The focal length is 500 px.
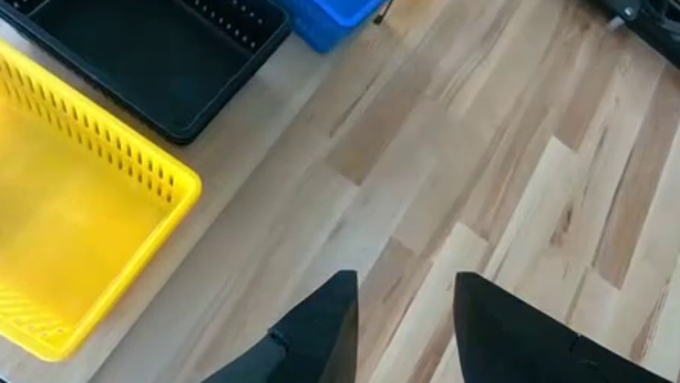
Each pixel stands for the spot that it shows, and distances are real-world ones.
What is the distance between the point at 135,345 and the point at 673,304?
1.637 feet

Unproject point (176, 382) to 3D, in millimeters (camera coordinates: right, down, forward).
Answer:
(-113, 133, 347)

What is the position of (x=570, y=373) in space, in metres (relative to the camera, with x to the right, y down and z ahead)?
(0.030, 0.023, 0.061)

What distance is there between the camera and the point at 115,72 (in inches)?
15.05

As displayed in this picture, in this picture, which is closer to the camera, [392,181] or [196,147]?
[196,147]

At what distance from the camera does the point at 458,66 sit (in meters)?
0.497

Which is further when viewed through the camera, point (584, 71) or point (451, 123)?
point (584, 71)

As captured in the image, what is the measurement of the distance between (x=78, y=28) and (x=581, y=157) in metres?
0.472

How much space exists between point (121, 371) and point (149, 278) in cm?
6.7

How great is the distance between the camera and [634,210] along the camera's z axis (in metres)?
0.503

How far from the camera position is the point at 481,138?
47.8cm

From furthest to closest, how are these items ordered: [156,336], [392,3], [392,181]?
[392,3]
[392,181]
[156,336]

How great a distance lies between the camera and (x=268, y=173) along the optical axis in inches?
16.13

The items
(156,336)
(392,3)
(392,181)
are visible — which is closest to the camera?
(156,336)

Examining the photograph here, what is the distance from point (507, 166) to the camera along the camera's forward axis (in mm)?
476

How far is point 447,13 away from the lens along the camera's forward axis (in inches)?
20.31

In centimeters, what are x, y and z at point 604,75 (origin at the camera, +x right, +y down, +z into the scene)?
(30.2, -13.2, 55.1)

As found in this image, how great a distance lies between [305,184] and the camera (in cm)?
41.5

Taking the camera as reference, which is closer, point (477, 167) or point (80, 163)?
point (80, 163)

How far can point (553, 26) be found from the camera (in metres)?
0.553

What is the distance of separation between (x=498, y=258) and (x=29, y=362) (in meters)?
0.367

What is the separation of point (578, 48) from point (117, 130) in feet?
1.607

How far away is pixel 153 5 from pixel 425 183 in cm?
26.7
